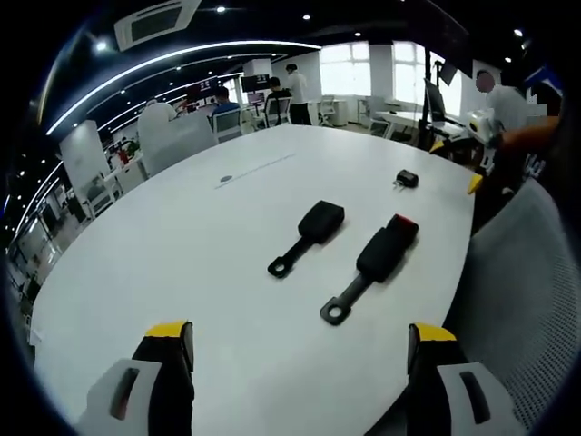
Is the surface at (151, 151) at a shallower depth than the surface at (398, 267)? Write 1 for yes and 0 for no.
0
Depth-wise, how much farther is the surface at (412, 304) than the surface at (357, 357)? Use m. Digits only.
0.034
What's the depth of the surface at (145, 242) in this frame? Use m. Digits only.
0.342
the camera and the surface at (305, 107) more than 1 m apart? Write 1 for yes and 0 for no.
1
Is distance camera to the surface at (241, 392) smaller than 0.06 m? Write 1 for yes and 0 for no.
0
